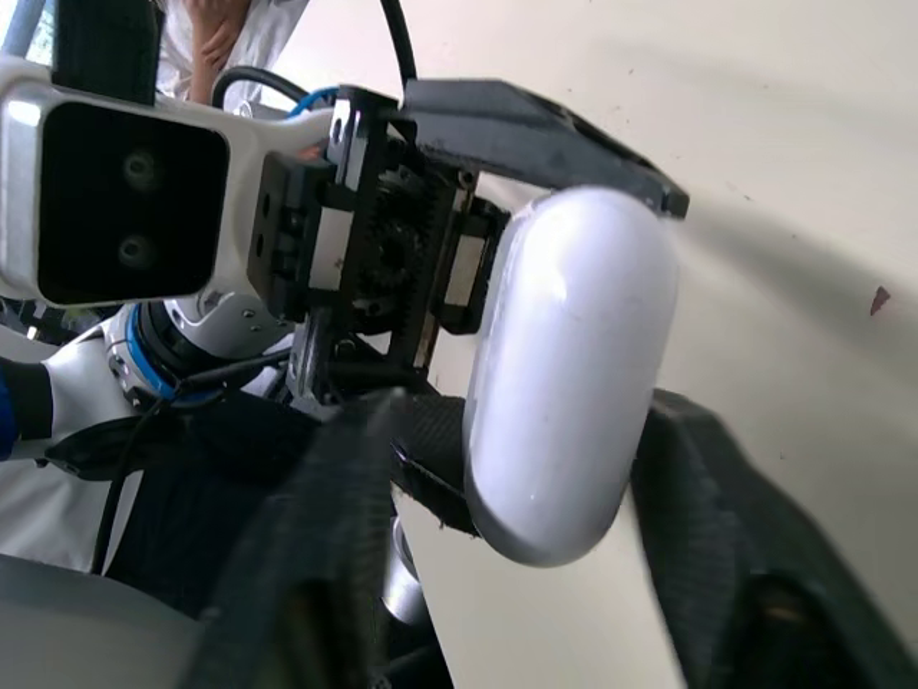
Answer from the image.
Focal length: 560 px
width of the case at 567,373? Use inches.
0.9 in
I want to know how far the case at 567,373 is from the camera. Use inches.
2.7 in
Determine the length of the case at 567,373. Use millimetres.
50 mm
